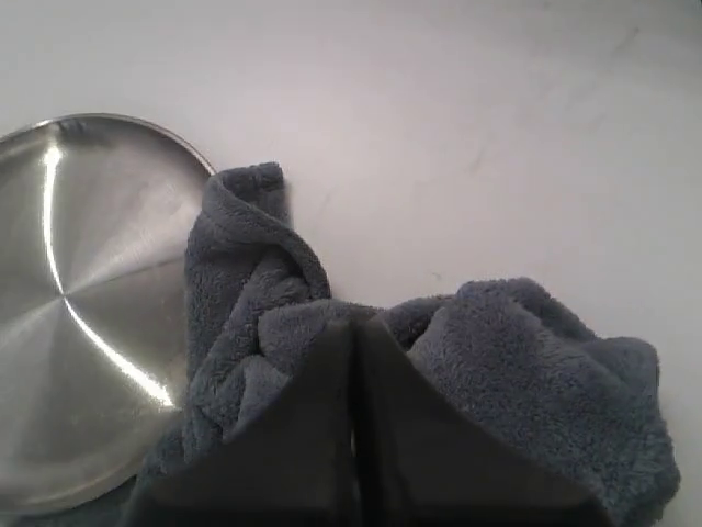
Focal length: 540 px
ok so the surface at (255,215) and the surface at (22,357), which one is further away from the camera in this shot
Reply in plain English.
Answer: Probably the surface at (22,357).
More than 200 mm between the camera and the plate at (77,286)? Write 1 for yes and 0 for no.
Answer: 1
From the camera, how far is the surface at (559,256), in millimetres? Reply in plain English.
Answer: Somewhere near 312 mm.
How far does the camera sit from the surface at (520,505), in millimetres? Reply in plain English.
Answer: About 51 mm.
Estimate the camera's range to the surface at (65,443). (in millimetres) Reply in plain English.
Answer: 330 mm from the camera.
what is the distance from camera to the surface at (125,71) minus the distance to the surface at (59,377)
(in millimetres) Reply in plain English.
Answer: Roughly 65 mm.
